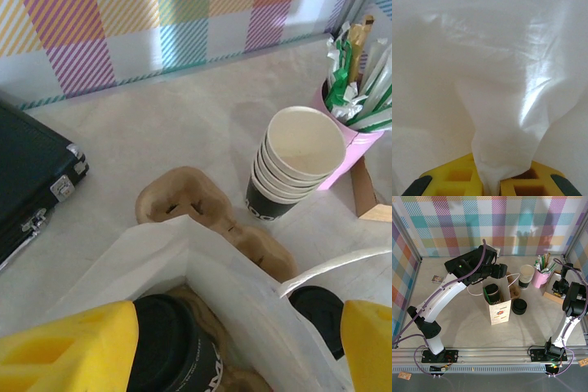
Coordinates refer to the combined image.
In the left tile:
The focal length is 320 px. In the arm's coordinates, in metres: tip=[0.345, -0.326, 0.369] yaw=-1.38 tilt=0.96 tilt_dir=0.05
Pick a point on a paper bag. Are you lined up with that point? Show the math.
Paper bag: at (226, 270)
Where the gripper would land, going straight down: (193, 349)
Offset right in the image ≈ 0.017 m
Offset up in the image ≈ 0.050 m
Image right, in the arm's axes = (cos(yaw), sin(yaw)) = (cos(-1.38), sin(-1.38)) = (0.190, -0.982)
Image up, in the arm's axes = (-sin(yaw), cos(yaw)) = (0.982, 0.190)
Move = offset right × image right + offset up × image up = 0.017 × (0.190, -0.982) + 0.050 × (0.982, 0.190) = (0.052, -0.007) m
New position = tip + move = (0.345, -0.326) + (0.052, -0.007) = (0.397, -0.333) m
Distance to move = √(0.052² + (-0.007)²) = 0.052 m
Lined up (within 0.02 m)? 0.052 ≥ 0.02, so no
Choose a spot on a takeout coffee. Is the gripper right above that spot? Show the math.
Takeout coffee: at (167, 334)
Where the gripper would land, going straight down: (193, 349)
Offset right in the image ≈ -0.021 m
Offset up in the image ≈ 0.011 m
Image right, in the arm's axes = (cos(yaw), sin(yaw)) = (cos(-1.38), sin(-1.38)) = (0.190, -0.982)
Image up, in the arm's axes = (-sin(yaw), cos(yaw)) = (0.982, 0.190)
Move = offset right × image right + offset up × image up = -0.021 × (0.190, -0.982) + 0.011 × (0.982, 0.190) = (0.007, 0.023) m
New position = tip + move = (0.345, -0.326) + (0.007, 0.023) = (0.352, -0.303) m
Distance to move = √(0.007² + 0.023²) = 0.024 m
Lined up (within 0.02 m)? 0.024 ≥ 0.02, so no
